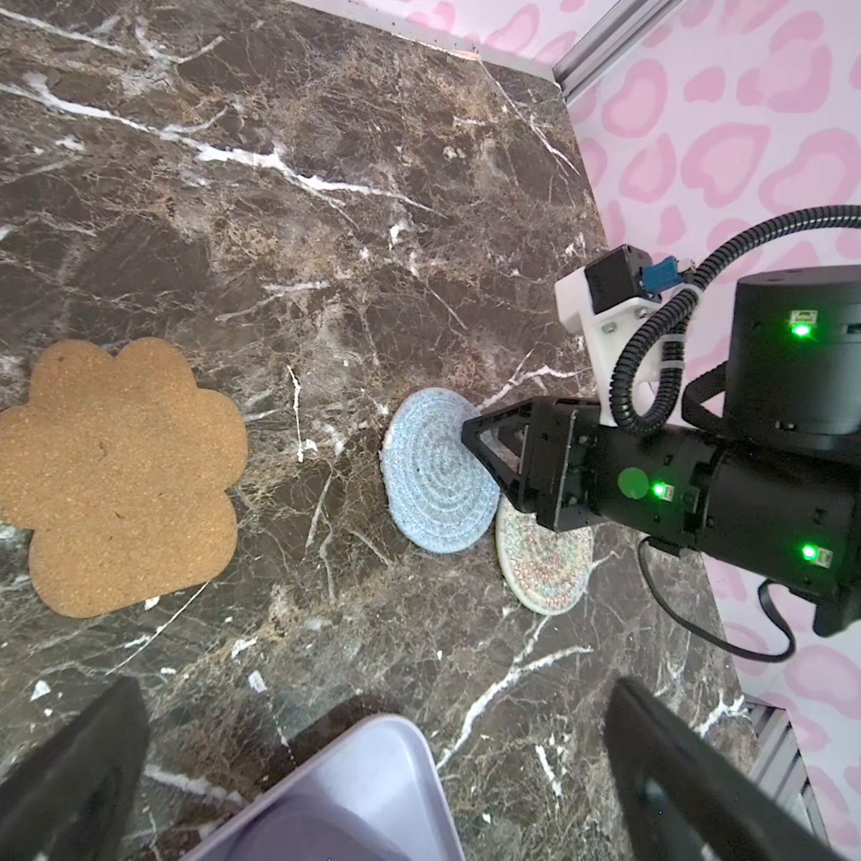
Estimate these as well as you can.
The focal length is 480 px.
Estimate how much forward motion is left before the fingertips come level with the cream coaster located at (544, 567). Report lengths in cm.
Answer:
22.3
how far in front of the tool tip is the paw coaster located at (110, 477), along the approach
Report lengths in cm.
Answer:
13.5
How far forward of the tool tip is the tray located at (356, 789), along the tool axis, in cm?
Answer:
9.3
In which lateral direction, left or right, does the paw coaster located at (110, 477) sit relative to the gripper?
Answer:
left
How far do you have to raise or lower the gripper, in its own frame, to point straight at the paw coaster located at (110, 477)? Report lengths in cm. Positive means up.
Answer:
-3.3
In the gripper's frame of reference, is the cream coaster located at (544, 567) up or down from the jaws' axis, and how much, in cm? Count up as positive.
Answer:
-16.6
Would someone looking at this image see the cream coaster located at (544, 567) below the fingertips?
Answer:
no
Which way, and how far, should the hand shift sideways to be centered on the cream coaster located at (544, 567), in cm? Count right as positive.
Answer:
13.6
